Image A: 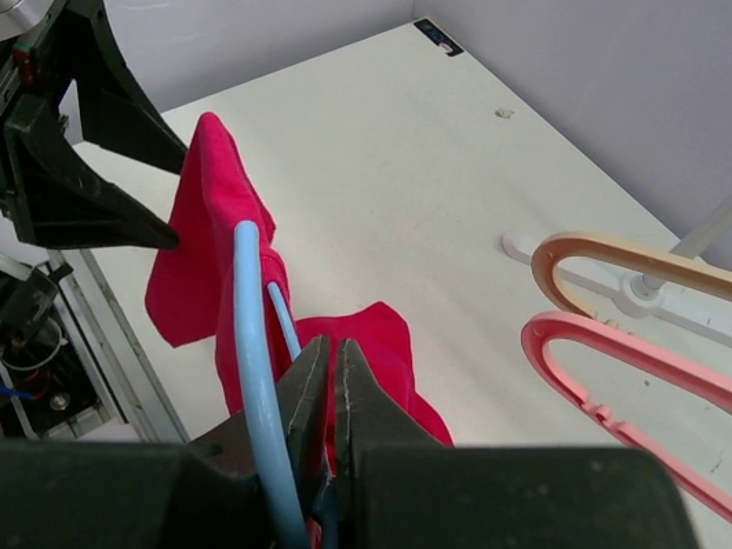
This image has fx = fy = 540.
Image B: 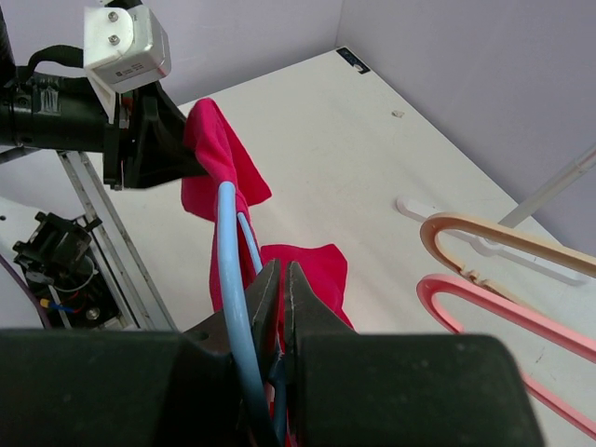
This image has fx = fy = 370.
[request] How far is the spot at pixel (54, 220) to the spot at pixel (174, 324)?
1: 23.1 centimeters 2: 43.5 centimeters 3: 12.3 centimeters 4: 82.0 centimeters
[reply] 1
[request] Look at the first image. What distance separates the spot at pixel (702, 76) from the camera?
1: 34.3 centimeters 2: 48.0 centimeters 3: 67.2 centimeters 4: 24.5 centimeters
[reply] 3
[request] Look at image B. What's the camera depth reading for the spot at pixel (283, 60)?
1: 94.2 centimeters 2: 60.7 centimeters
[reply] 1
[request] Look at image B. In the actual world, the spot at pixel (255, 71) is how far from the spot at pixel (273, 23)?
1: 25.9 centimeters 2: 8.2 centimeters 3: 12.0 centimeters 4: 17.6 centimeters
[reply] 3
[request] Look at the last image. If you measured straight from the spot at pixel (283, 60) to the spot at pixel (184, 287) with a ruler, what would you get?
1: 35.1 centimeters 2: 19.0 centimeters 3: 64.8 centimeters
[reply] 3
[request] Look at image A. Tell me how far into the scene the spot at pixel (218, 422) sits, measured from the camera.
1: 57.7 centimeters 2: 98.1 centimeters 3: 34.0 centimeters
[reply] 1
